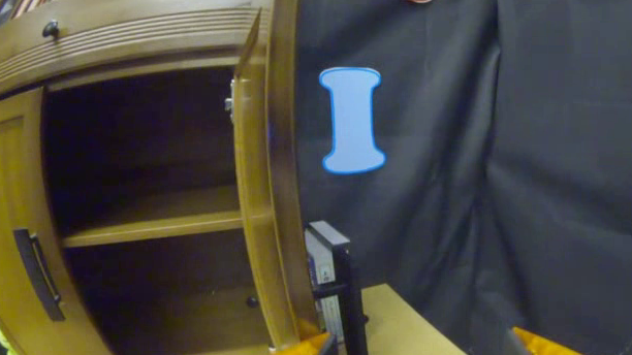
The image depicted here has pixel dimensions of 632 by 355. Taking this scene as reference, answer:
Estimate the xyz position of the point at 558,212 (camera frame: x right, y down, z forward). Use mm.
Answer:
(541, 84, 596)

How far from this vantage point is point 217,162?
2.041 feet

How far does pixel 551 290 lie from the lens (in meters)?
0.58

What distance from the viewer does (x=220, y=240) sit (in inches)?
26.02

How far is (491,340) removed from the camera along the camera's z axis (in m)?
0.79

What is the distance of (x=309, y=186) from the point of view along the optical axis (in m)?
0.75

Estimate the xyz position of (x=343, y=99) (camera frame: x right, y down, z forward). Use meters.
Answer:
(0.056, -0.204, 0.747)

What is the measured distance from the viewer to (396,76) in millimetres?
773

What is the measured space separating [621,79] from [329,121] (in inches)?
26.09

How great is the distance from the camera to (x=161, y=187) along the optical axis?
60.4 cm

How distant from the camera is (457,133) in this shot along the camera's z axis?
814 mm

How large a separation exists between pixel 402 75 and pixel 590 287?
733 millimetres

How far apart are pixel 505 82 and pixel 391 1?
406 mm

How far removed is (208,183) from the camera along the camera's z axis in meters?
0.62

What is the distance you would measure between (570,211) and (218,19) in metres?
0.77

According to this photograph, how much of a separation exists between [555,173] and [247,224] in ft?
2.19

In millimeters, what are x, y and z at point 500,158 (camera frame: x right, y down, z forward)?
(486, -66, 782)

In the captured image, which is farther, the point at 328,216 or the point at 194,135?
the point at 328,216

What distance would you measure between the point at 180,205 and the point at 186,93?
261mm

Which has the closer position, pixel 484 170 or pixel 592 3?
pixel 592 3
